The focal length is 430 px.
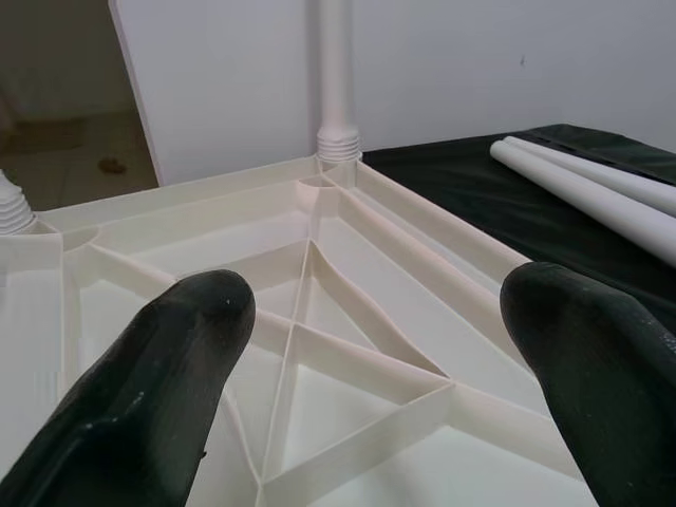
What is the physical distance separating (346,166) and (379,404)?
0.338 metres

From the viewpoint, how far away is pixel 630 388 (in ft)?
0.208

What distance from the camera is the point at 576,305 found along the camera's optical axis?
0.074 metres

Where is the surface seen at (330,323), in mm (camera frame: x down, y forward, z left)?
(48, 298, 9)

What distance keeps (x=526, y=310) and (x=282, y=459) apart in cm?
16.2

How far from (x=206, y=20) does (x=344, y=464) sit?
45.4cm

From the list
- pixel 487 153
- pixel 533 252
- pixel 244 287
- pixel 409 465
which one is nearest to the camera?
pixel 244 287

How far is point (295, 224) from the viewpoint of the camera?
1.399 ft

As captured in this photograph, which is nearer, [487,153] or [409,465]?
[409,465]

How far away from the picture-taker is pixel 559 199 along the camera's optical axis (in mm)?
487

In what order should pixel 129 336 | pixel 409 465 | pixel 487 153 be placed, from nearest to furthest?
pixel 129 336, pixel 409 465, pixel 487 153

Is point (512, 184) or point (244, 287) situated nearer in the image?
point (244, 287)

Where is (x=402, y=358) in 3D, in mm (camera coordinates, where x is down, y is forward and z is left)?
(63, 259, -36)

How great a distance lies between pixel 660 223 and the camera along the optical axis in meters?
0.371

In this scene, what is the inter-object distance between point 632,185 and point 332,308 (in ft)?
1.162

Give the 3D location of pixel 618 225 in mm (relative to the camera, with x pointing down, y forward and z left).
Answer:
(-28, 404, -261)

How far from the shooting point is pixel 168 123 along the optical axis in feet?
1.572

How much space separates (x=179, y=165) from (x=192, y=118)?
5.6 centimetres

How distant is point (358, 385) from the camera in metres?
0.243

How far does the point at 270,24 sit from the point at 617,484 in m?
0.509

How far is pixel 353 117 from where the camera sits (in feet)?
1.716

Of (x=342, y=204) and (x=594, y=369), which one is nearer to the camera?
(x=594, y=369)

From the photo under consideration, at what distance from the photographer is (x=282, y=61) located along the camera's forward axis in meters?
0.485
